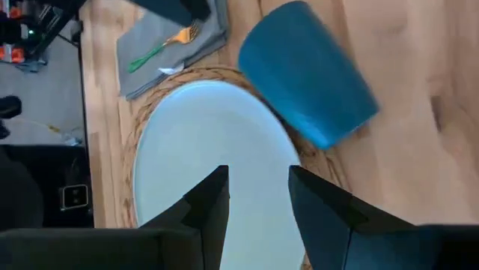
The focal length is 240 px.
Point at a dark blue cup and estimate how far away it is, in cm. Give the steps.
Location: (295, 64)
Edges: (261, 21), (350, 133)
Size in pixels = √((350 - 261)² + (133 - 21)²) = 143 px
Actual size ≈ 10.4 cm
Distance = focal length · actual size / size in pixels = 240 · 10.4 / 143 = 17.5 cm
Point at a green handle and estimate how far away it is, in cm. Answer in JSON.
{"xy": [135, 64], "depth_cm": 40.3}
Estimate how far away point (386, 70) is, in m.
0.201
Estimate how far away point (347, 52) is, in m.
0.219
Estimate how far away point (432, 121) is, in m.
0.183
